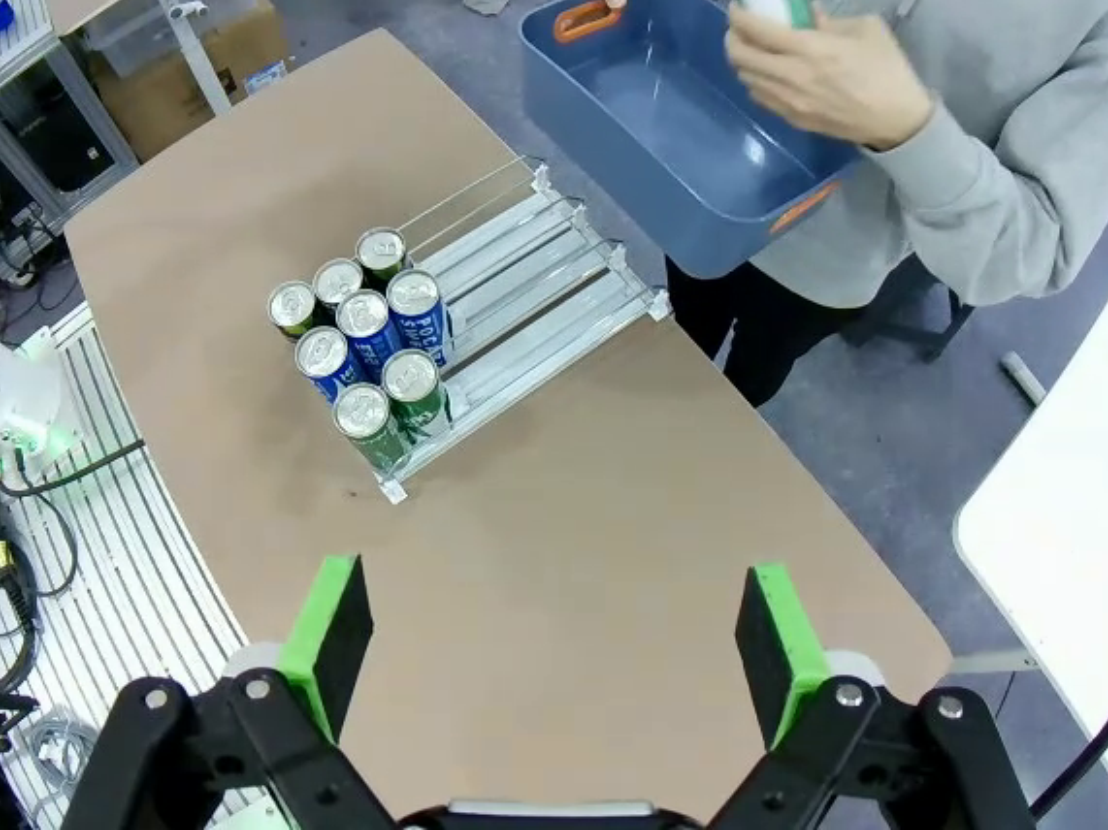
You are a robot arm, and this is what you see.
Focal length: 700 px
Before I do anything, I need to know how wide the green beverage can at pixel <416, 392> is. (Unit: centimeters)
I'd estimate 5.0 cm.
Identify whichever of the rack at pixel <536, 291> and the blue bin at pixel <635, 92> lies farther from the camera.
the rack
